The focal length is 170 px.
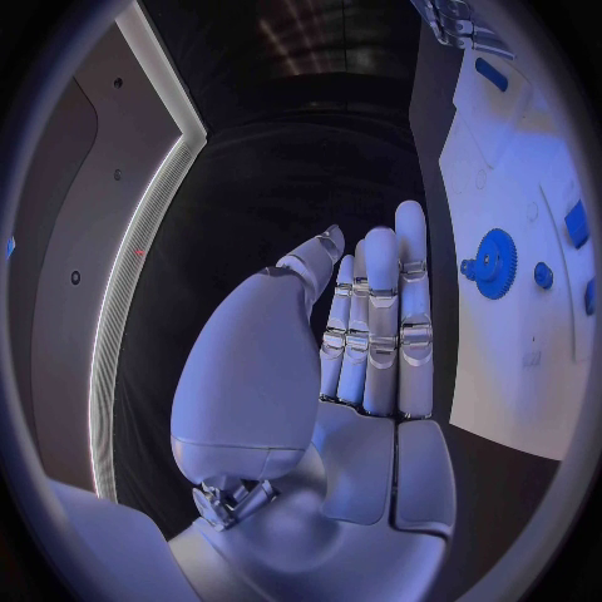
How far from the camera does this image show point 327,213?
0.699 meters

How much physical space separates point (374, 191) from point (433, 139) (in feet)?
1.417

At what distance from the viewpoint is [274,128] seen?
3.000 ft

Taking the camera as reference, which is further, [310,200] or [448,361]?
[310,200]

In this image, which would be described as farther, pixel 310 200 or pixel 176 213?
pixel 176 213

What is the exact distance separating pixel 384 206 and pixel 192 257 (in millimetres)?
1008

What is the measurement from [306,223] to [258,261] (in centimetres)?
24.6

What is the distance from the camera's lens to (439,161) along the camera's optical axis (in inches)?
9.13

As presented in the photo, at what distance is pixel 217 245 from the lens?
81.1 centimetres

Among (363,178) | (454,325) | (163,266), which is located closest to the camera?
(454,325)

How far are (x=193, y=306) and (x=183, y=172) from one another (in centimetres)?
105.7

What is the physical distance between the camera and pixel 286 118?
915mm

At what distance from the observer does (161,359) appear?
2.522ft

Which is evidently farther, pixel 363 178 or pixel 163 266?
pixel 163 266

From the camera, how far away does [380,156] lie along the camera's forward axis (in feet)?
2.298

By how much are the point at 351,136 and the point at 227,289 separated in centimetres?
92.6

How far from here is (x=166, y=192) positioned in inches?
40.04

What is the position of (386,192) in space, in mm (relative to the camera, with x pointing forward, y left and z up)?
(658, -373, 393)

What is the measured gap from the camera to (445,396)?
0.609ft

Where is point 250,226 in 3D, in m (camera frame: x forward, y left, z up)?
(0.782, 0.260, 0.295)

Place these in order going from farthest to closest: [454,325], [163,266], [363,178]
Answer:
1. [163,266]
2. [363,178]
3. [454,325]

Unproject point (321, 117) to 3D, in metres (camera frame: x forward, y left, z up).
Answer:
(0.845, -0.114, 0.940)

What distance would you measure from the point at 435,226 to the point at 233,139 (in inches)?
53.77
